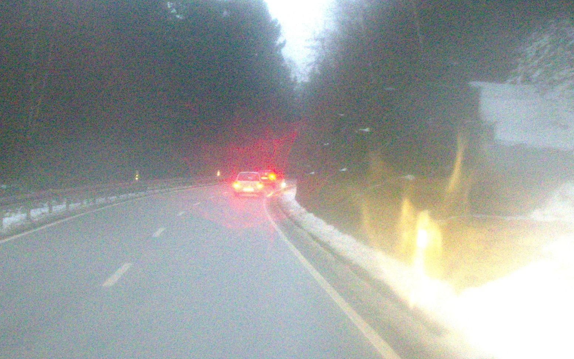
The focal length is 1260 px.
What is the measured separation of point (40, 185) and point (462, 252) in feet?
124

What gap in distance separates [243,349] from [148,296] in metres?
4.16

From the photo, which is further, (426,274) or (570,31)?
(570,31)

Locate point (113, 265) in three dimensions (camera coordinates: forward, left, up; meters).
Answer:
(19.88, 2.73, -1.35)

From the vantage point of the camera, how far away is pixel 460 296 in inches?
563

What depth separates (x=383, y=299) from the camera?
1508cm

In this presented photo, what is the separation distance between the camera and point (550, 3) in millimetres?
33993

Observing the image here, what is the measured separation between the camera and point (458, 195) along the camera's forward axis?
17.7 metres

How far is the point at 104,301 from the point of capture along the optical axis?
14.8m

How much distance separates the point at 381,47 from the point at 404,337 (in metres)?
42.1

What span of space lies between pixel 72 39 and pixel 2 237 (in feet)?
109

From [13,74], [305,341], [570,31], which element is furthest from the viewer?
[13,74]

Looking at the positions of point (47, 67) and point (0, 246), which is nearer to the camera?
point (0, 246)

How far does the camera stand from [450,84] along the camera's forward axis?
85.4 feet

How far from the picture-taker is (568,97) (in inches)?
1031

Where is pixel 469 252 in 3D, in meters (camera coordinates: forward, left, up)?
(14.57, -2.09, -0.83)

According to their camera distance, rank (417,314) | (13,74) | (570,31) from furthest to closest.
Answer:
(13,74), (570,31), (417,314)

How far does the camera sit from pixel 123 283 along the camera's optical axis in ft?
55.4

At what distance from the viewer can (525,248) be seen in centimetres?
1377

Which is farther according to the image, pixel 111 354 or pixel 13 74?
pixel 13 74

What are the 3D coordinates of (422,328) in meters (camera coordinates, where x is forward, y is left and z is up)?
(12.61, -1.35, -1.47)

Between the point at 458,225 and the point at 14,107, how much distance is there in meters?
38.3

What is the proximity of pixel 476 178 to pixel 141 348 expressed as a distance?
714 centimetres
